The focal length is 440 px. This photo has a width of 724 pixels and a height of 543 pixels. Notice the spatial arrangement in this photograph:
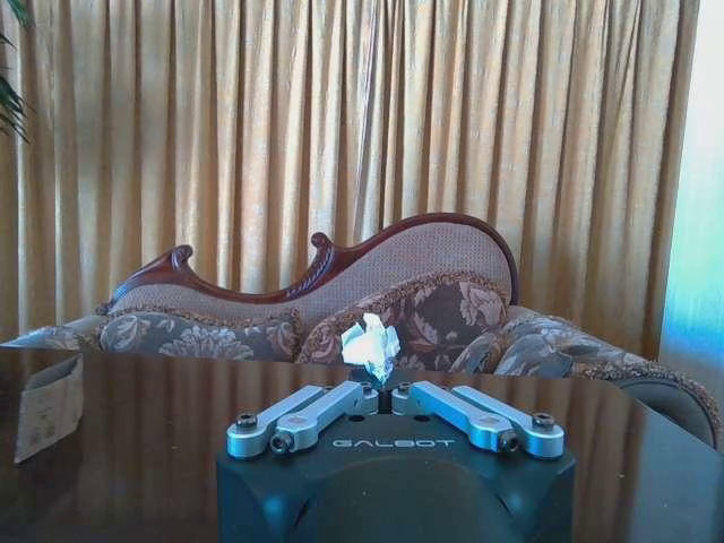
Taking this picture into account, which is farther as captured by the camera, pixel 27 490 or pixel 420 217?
pixel 420 217

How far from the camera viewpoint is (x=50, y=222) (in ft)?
7.493

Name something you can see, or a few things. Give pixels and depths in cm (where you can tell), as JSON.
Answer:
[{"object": "table", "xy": [147, 454], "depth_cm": 37.3}, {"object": "white scrap", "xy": [370, 344]}]

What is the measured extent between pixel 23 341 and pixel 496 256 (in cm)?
166.8

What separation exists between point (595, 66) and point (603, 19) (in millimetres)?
236

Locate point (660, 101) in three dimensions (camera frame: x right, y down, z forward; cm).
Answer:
(154.6, -88.6, 224.6)

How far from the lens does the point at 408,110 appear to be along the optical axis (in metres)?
2.253

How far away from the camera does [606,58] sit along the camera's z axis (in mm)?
2241

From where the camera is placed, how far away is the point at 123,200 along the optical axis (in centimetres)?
229.4

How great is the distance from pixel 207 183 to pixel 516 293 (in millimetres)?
1599

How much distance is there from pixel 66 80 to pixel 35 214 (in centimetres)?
69.8

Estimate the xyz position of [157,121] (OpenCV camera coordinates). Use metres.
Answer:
(-1.017, -0.779, 2.242)

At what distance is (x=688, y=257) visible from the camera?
1.826m

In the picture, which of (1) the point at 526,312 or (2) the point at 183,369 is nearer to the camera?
(2) the point at 183,369

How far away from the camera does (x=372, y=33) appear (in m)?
2.183

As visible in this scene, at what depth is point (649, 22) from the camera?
2235 mm

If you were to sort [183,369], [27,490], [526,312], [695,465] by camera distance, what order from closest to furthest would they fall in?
[27,490] → [695,465] → [183,369] → [526,312]

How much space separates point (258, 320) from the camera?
64.36 inches
